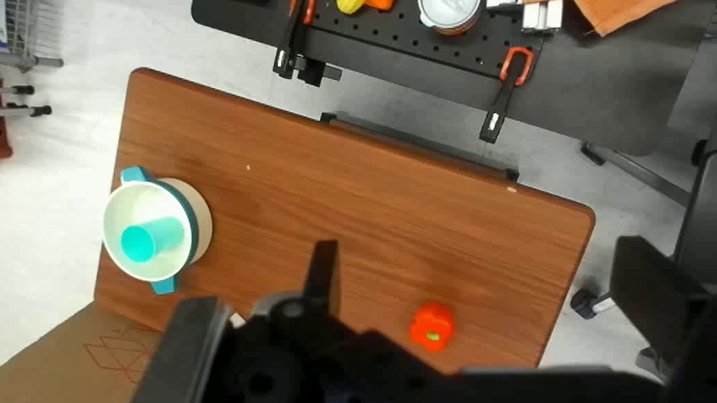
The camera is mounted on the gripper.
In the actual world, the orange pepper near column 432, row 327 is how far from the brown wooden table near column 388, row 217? The distance separating the orange pepper near column 432, row 327 and the brown wooden table near column 388, row 217 is roughly 13.8 cm.
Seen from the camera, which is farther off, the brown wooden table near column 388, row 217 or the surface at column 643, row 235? Of the brown wooden table near column 388, row 217 and the surface at column 643, row 235, the camera is farther from the surface at column 643, row 235.
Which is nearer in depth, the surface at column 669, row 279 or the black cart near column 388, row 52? From the camera's viewpoint, the closer of the surface at column 669, row 279 and the black cart near column 388, row 52 is the surface at column 669, row 279.
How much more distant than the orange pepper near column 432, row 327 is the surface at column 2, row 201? Subtracting the depth of the orange pepper near column 432, row 327 from that of the surface at column 2, row 201 gives 123.0 cm.
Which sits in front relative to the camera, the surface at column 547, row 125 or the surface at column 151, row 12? Depth-wise, of the surface at column 547, row 125 and the surface at column 151, row 12, the nearer is the surface at column 547, row 125.
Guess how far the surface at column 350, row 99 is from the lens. The depth at the surface at column 350, row 99 is 136.0 cm.
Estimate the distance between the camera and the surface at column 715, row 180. The surface at column 715, row 180 has a depth from the camera of 47.5 cm.
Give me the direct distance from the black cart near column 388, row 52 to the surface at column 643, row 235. The estimated distance from the surface at column 643, row 235 to the black cart near column 388, row 52 is 91.6 cm.
